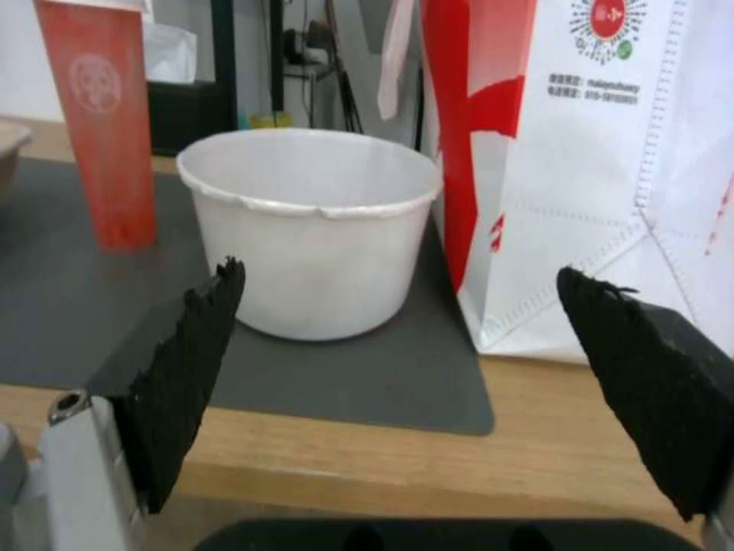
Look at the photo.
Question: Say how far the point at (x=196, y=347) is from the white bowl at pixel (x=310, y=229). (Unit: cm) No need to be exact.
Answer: Approximately 16 centimeters

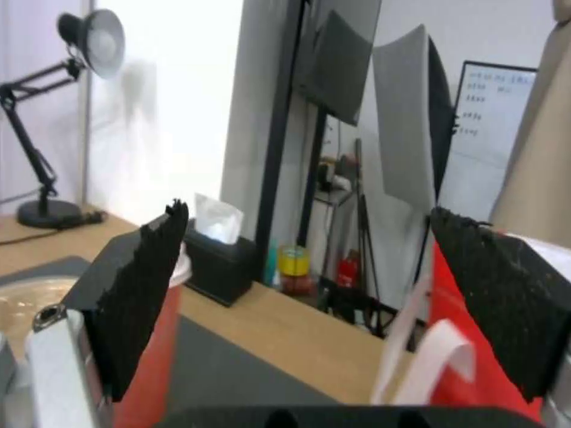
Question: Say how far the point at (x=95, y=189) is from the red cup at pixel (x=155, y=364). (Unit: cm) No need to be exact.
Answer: Approximately 87 centimeters

